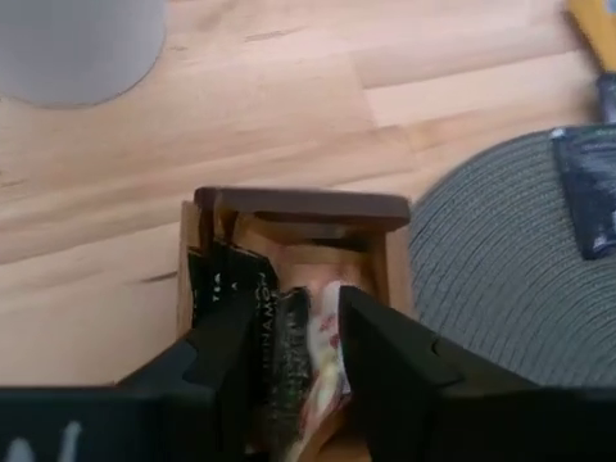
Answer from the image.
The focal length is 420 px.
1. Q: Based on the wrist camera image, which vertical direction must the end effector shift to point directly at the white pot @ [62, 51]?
Up
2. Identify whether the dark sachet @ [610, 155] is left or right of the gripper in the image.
Right
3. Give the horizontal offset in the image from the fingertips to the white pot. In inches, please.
3.3 inches to the left
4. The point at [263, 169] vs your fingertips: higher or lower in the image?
Higher
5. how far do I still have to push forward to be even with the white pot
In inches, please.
2.8 inches
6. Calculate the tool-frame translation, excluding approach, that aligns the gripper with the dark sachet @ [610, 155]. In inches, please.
6.9 inches to the right; 0.8 inches up
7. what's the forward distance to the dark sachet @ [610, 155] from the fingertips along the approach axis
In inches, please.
4.9 inches
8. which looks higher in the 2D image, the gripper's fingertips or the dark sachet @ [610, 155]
The dark sachet @ [610, 155]
